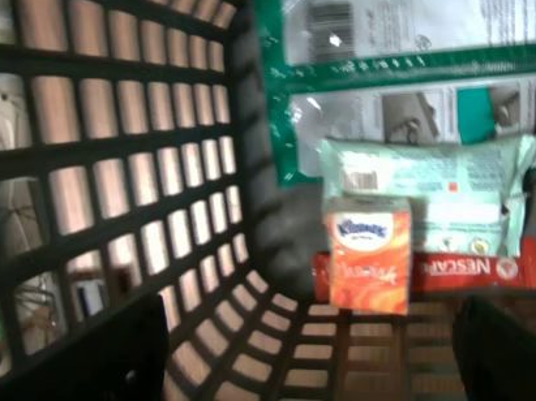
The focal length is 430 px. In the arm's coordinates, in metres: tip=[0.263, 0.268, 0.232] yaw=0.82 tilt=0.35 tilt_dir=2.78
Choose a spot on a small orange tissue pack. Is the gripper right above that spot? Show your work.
Small orange tissue pack: pixel (368, 220)
Spot straight below the gripper: (347, 178)
Offset right in the image ≈ 0.014 m
Offset up in the image ≈ -0.021 m
Image right, in the arm's axes = (cos(yaw), sin(yaw)) = (cos(0.82), sin(0.82)) = (0.682, 0.731)
Image up, in the arm's axes = (-sin(yaw), cos(yaw)) = (-0.731, 0.682)
Move = offset right × image right + offset up × image up = 0.014 × (0.682, 0.731) + (-0.021) × (-0.731, 0.682) = (0.025, -0.004) m
Goal = tip + move = (0.263, 0.268) + (0.025, -0.004) = (0.288, 0.264) m
Distance to move = √(0.025² + (-0.004)²) = 0.025 m
Lined up (within 0.02 m)? 0.025 ≥ 0.02, so no
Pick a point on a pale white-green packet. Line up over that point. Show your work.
Pale white-green packet: pixel (458, 180)
Spot straight below the gripper: (347, 178)
Offset right in the image ≈ 0.069 m
Offset up in the image ≈ 0.003 m
Image right, in the arm's axes = (cos(yaw), sin(yaw)) = (cos(0.82), sin(0.82)) = (0.682, 0.731)
Image up, in the arm's axes = (-sin(yaw), cos(yaw)) = (-0.731, 0.682)
Move = offset right × image right + offset up × image up = 0.069 × (0.682, 0.731) + 0.003 × (-0.731, 0.682) = (0.045, 0.052) m
Goal = tip + move = (0.263, 0.268) + (0.045, 0.052) = (0.308, 0.320) m
Distance to move = √(0.045² + 0.052²) = 0.069 m
Lined up before moving (within 0.02 m)? 0.069 ≥ 0.02, so no
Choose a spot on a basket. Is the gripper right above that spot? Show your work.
Basket: pixel (111, 188)
Spot straight below the gripper: (347, 178)
Offset right in the image ≈ -0.100 m
Offset up in the image ≈ 0.011 m (measured in the arm's xy plane; from this camera angle, the point appears below the landing spot)
Image right, in the arm's axes = (cos(yaw), sin(yaw)) = (cos(0.82), sin(0.82)) = (0.682, 0.731)
Image up, in the arm's axes = (-sin(yaw), cos(yaw)) = (-0.731, 0.682)
Move = offset right × image right + offset up × image up = -0.100 × (0.682, 0.731) + 0.011 × (-0.731, 0.682) = (-0.076, -0.066) m
Goal = tip + move = (0.263, 0.268) + (-0.076, -0.066) = (0.187, 0.202) m
Distance to move = √((-0.076)² + (-0.066)²) = 0.101 m
Lined up (within 0.02 m)? 0.101 ≥ 0.02, so no
